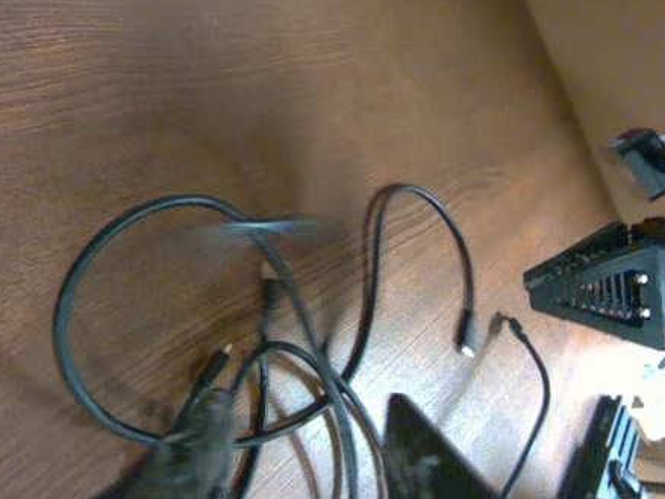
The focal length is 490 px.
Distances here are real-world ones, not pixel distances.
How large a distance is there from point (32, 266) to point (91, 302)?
0.032 meters

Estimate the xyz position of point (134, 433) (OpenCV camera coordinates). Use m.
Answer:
(-0.098, 0.090, 0.240)

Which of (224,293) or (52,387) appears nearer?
(52,387)

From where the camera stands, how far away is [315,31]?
1.395ft

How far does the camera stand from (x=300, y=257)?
0.349 m

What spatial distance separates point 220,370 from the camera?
28.4 centimetres

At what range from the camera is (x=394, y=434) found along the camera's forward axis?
8.8 cm

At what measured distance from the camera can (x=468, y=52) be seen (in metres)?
0.626

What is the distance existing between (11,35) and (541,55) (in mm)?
789

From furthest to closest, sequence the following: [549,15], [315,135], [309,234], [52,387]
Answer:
[549,15] > [315,135] > [309,234] > [52,387]

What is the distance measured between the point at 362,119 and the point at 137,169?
0.223 meters

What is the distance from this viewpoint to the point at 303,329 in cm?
33.4

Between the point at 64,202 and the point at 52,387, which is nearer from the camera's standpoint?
the point at 52,387

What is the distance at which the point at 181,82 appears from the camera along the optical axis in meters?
0.316

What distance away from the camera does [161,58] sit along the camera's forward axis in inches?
12.24

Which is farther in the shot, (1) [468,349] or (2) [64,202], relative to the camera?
(1) [468,349]

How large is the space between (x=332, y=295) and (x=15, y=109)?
8.87 inches

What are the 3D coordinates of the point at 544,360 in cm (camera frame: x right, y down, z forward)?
(23.5, 12.3, 55.4)

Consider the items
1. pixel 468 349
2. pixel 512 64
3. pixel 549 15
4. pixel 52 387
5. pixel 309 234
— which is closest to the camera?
pixel 52 387

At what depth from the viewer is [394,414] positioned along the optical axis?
0.286 ft

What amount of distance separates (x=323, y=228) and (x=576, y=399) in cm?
40.9

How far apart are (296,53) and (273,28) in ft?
0.087

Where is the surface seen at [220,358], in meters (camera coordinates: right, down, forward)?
(-0.065, 0.063, 0.284)
